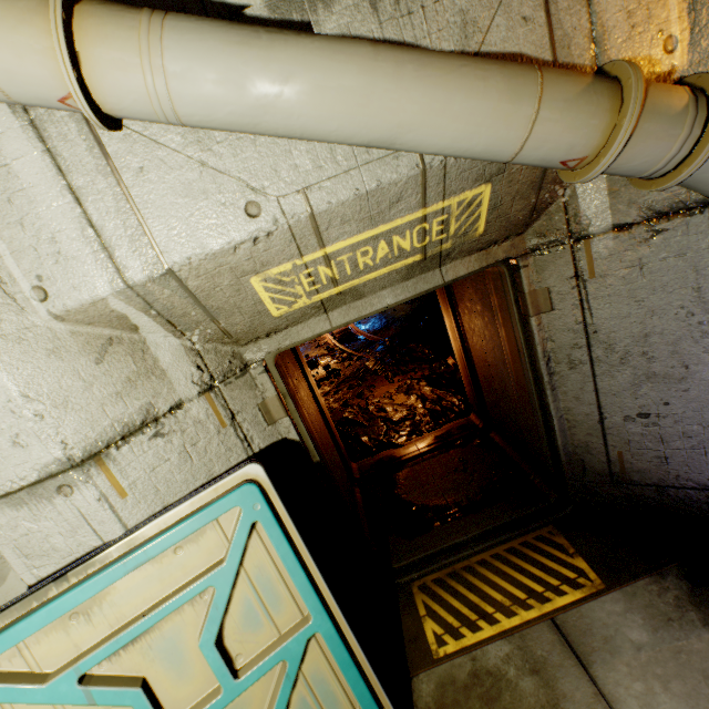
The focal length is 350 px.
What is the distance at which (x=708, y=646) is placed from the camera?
219 cm

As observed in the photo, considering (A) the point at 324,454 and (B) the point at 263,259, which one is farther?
(A) the point at 324,454

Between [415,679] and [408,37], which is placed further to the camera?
[415,679]

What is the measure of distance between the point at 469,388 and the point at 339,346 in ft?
18.8

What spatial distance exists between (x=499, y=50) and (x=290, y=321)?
1.81 metres

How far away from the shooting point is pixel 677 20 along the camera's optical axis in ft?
5.73

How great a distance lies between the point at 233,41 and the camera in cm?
129

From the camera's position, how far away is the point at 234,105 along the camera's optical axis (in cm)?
138

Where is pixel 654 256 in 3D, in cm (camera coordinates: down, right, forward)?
(-61, 187, 221)

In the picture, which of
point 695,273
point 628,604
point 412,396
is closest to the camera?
point 695,273

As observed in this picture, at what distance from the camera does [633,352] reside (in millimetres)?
2506

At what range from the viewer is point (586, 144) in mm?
1520

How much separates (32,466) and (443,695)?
9.64 ft

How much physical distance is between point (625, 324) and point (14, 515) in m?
3.86

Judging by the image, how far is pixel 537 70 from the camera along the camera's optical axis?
143 centimetres

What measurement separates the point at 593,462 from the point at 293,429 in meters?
2.54

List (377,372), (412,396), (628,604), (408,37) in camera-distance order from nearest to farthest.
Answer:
1. (408,37)
2. (628,604)
3. (412,396)
4. (377,372)

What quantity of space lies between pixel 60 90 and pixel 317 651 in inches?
116

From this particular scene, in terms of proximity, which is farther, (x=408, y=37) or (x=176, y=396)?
(x=176, y=396)

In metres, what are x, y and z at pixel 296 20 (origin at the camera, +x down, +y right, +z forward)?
(-1.46, -0.25, 1.55)

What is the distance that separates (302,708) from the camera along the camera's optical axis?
2.00 meters

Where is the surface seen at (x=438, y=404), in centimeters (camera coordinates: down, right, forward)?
(80, 133, 562)

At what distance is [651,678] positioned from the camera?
2154 mm
